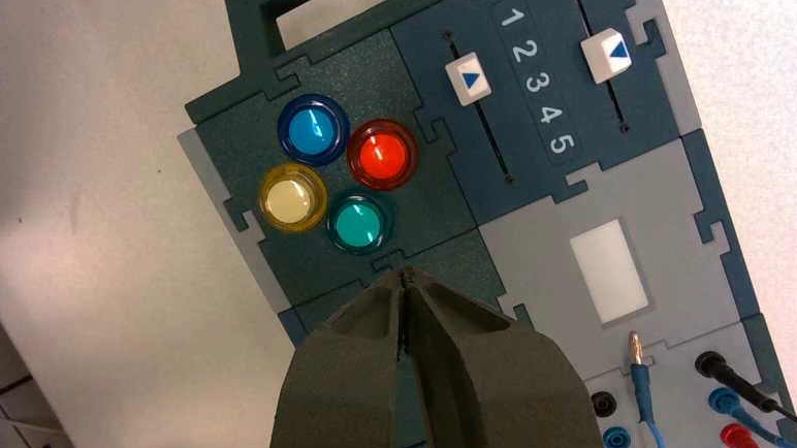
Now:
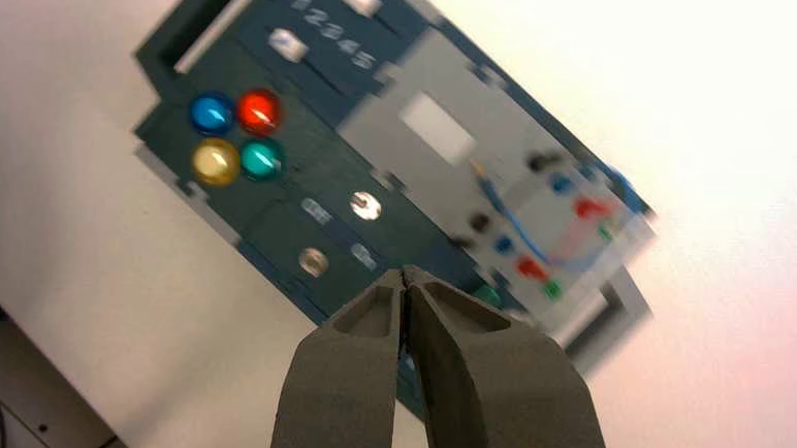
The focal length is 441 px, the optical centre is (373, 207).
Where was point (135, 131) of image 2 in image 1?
[187, 104]
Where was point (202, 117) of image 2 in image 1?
[297, 128]
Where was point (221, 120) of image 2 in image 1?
[323, 144]
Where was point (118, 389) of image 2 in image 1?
[63, 360]
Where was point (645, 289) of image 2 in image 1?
out of view
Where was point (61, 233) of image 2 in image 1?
[39, 154]
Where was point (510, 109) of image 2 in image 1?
[715, 288]
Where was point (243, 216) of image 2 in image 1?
[303, 283]
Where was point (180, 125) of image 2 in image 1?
[259, 126]
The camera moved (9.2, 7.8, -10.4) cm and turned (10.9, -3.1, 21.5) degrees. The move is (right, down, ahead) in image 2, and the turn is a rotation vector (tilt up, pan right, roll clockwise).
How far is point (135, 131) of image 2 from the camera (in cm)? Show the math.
Same point in image 1: (187, 104)
Lens distortion: small
Without the rotation = (187, 104) rotated by (-10.9, 3.1, -21.5) degrees = (207, 257)
Parallax in y = 257 − 131 = 126 px
Pixels from centre = 257 − 207 = 50 px
Depth = (focal length × move down − pixels from centre × move ahead) ÷ parallax = (441 × 7.8 − 50 × (-10.4)) ÷ 126 = (3439.8 − (-520)) ÷ 126 = 3959.8 ÷ 126 = 31.4 cm
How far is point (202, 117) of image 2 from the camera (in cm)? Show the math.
Same point in image 1: (297, 128)
Lens distortion: small
Without the rotation = (297, 128) rotated by (-10.9, 3.1, -21.5) degrees = (314, 239)
Parallax in y = 239 − 117 = 122 px
Pixels from centre = 239 − 207 = 32 px
Depth = (focal length × move down − pixels from centre × move ahead) ÷ parallax = (441 × 7.8 − 32 × (-10.4)) ÷ 122 = (3439.8 − (-332.8)) ÷ 122 = 3772.6 ÷ 122 = 30.9 cm
